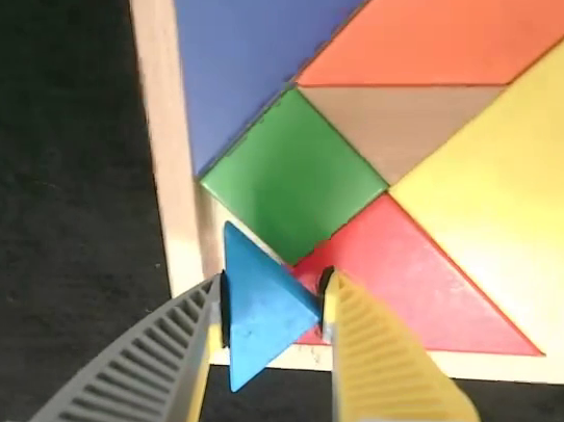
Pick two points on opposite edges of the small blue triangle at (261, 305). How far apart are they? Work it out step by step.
Physical span: about 2.4 cm
Opposite edges: (227, 307), (319, 304)
Span in the image = sqrt((319 - 227)^2 + (307 - 304)^2) = 92 px
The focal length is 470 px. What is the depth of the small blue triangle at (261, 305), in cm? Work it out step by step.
Depth = focal length * physical span / span in the image = 470 * 2.4 / 92 = 12.3 cm
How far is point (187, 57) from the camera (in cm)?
11.7
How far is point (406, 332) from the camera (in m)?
0.103
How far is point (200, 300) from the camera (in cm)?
11.5
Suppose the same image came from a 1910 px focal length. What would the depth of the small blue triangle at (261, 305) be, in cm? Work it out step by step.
Depth = focal length * physical span / span in the image = 1910 * 2.4 / 92 = 49.8 cm
